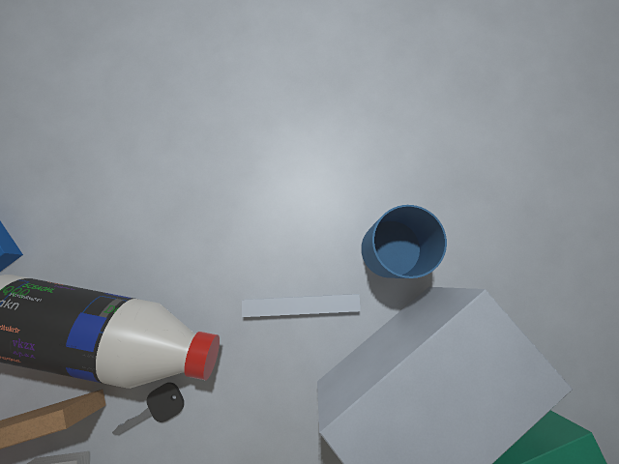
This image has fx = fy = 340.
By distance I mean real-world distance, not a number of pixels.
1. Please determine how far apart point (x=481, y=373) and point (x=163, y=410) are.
8.7 inches.
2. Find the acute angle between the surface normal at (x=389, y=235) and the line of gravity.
0 degrees.
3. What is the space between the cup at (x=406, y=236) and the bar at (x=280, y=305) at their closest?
0.8 inches.
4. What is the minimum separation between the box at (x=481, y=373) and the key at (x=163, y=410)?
4.0 inches.
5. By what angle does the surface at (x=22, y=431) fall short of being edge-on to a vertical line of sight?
90 degrees.
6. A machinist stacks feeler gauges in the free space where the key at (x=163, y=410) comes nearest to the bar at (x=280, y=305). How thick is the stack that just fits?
2.8 inches.
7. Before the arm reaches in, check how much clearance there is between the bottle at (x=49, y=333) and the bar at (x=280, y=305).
0.9 inches.
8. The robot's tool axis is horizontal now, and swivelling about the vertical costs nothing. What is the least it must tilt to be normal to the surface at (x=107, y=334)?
74 degrees.
